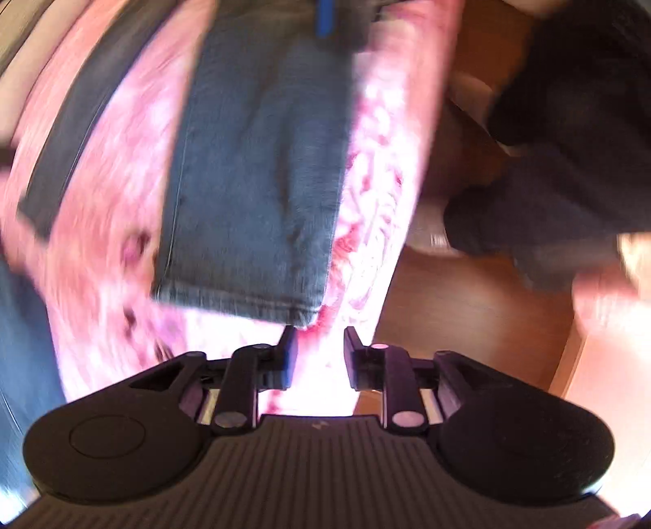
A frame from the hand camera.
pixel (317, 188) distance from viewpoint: 222 millimeters.
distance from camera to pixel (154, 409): 58 millimeters.
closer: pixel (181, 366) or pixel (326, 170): Pixel (181, 366).
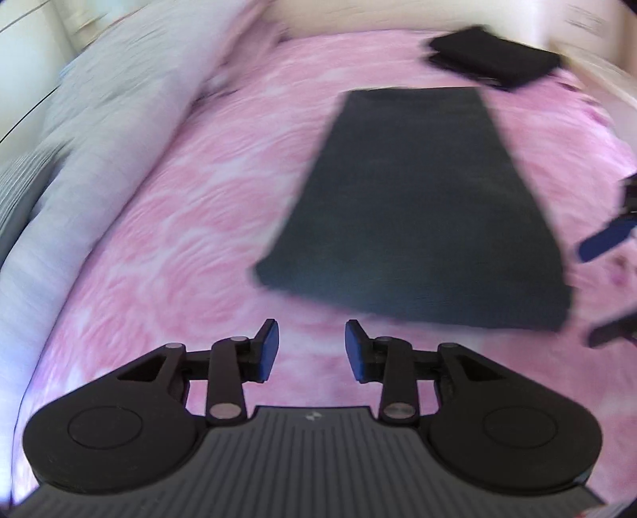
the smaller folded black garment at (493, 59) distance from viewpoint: 391 millimeters.
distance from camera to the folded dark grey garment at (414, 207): 249 millimeters.
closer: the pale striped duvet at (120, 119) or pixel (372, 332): Pixel (372, 332).
